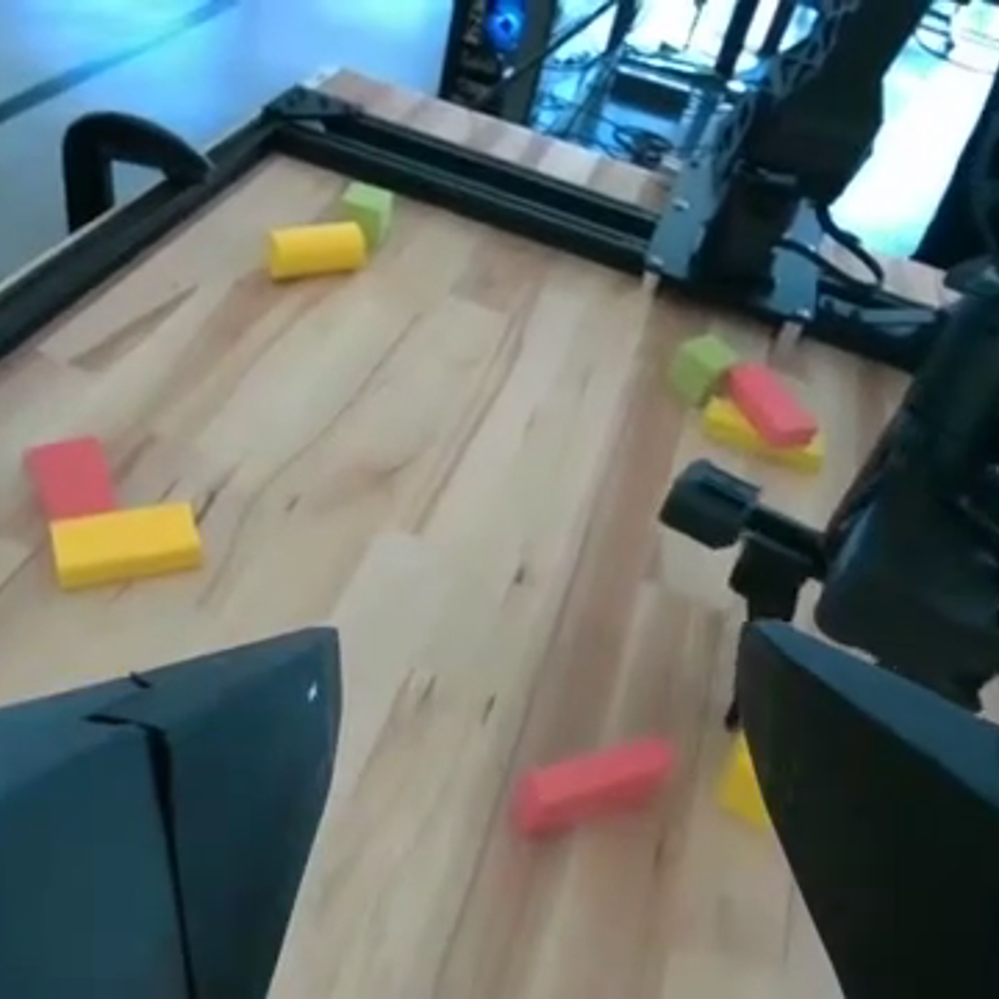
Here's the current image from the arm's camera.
For someone standing across from the camera and looking straight back at it, is the red bar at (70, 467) to the right or left of the red block at (595, 786)? Answer: right
Turning the picture a quarter turn counterclockwise, is the red bar then below or above the red block at (595, 786)? Answer: below
Sweeping your gaze up the frame from its lower edge, which would you notice first, the red block at (595, 786) or the red bar? Answer: the red block
